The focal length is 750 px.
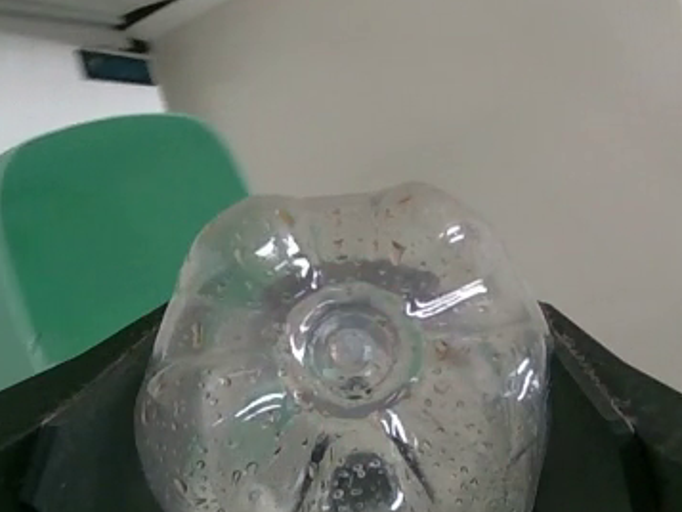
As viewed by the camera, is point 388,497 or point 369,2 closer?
point 388,497

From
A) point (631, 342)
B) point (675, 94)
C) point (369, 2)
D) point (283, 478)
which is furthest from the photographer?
point (369, 2)

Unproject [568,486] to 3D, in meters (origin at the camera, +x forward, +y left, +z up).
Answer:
(0.108, -0.033, -0.033)

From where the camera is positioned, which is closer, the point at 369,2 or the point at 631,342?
the point at 631,342

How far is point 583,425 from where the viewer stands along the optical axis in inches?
3.86

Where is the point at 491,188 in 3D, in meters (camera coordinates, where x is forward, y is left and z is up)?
(0.773, -0.158, 0.071)

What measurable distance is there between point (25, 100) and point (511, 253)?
49.9 cm

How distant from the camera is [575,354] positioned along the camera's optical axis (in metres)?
0.109

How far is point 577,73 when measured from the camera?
0.712 meters

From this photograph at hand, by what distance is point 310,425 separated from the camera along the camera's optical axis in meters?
0.111

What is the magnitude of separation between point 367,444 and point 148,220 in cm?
45.2

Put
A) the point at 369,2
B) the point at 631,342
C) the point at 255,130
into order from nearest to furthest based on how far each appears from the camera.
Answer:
the point at 631,342, the point at 369,2, the point at 255,130

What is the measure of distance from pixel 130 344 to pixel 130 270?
1.505 ft

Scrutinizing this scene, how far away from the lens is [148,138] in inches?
18.76

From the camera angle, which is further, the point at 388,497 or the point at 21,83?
the point at 21,83

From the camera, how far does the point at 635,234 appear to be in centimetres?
71.4

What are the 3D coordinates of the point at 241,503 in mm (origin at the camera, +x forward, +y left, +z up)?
(107, 14, -35)

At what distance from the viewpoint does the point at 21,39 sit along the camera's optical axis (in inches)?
28.90

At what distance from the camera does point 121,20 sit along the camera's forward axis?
2.792ft

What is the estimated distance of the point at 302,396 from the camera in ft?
0.369

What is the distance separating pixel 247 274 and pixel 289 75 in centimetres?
76.5

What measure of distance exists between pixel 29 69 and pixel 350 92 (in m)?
0.324
